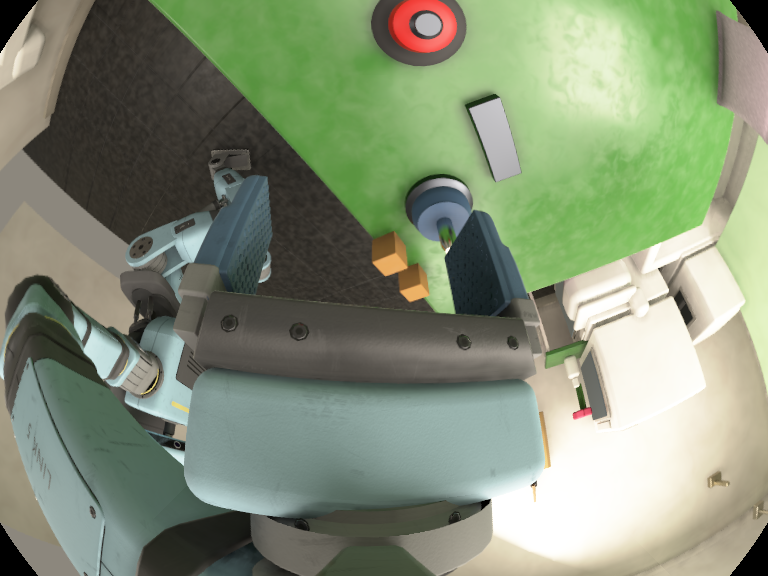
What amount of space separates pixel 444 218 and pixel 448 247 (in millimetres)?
58

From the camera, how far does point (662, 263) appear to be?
1112 millimetres

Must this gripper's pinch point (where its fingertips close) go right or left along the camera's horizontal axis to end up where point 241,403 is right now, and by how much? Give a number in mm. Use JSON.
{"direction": "left", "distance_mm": 23}

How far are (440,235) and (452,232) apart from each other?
19 millimetres

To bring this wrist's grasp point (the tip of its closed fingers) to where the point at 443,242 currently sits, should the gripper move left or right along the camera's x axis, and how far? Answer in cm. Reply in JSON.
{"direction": "right", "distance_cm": 9.5}

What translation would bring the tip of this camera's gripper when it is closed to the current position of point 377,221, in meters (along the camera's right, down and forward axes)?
(-0.004, -0.090, 0.365)

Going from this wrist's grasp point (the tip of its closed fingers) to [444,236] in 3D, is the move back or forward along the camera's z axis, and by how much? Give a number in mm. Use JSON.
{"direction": "forward", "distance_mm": 264}

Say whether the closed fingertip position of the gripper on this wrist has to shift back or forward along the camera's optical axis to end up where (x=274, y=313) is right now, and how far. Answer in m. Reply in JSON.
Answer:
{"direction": "back", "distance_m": 0.064}

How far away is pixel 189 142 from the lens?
1.037m

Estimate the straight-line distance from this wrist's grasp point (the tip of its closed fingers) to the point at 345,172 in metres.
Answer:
0.320

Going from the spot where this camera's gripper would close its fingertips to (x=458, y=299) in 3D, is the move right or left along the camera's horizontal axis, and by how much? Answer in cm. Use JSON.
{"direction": "right", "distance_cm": 4.4}

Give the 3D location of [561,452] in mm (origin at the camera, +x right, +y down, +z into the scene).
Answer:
(1454, 1347, 1599)

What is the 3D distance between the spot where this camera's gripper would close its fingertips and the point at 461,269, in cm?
5.2

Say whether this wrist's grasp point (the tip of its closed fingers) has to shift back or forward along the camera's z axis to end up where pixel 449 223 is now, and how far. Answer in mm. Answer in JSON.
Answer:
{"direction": "forward", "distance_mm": 279}

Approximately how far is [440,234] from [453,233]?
0.020 metres

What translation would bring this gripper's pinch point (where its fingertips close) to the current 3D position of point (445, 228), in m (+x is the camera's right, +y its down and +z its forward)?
(0.101, -0.058, 0.272)

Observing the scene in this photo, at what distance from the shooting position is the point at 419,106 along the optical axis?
0.314m

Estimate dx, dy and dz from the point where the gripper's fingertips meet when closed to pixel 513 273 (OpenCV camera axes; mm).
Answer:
(60, 27, -25)

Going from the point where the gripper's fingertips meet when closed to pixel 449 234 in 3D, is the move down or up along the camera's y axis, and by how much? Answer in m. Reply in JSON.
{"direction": "up", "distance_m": 0.047}

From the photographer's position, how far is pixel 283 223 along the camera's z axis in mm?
1580
